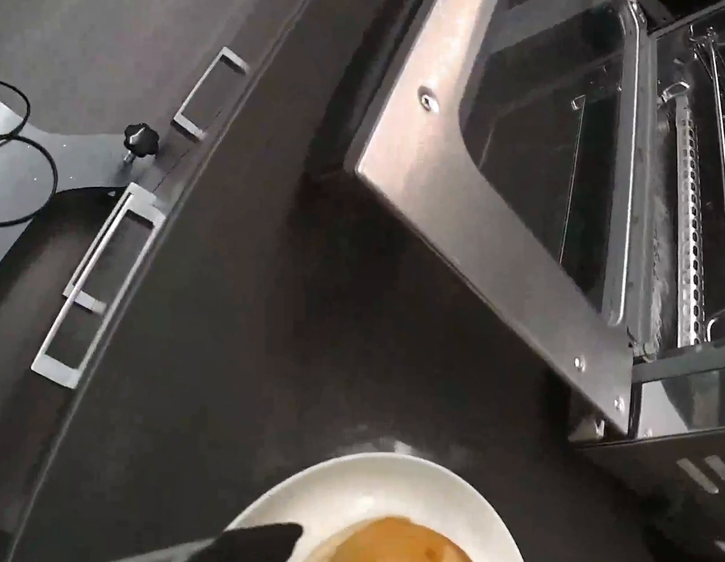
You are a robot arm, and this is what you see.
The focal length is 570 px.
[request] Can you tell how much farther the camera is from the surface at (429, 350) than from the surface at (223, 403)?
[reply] 7 cm more distance.
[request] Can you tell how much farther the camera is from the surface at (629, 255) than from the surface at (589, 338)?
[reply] 6 cm more distance.
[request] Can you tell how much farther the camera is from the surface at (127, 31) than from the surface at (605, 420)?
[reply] 99 cm more distance.
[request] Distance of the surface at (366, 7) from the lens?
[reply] Estimated at 33 cm.
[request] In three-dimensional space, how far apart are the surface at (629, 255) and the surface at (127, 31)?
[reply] About 123 cm apart.
